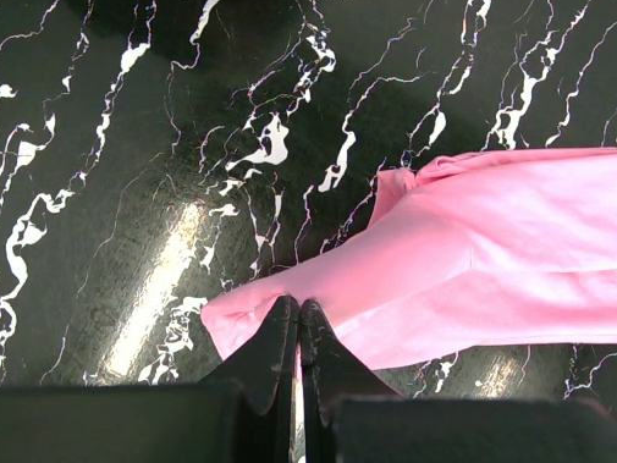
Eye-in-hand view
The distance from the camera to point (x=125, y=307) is 37 cm.
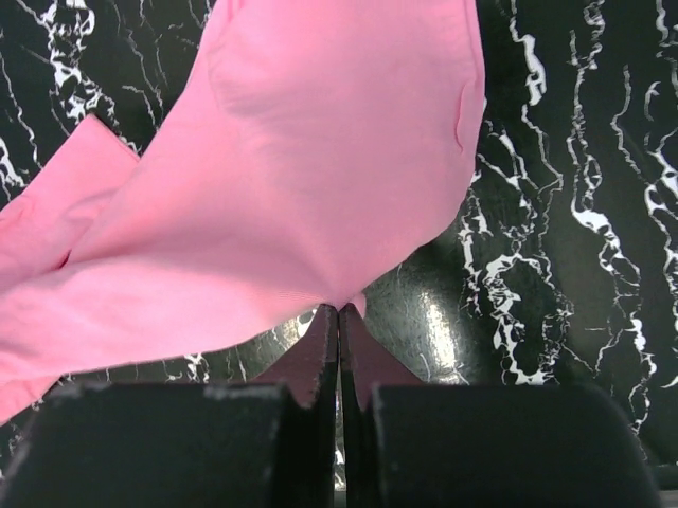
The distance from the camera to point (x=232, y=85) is 34 cm.
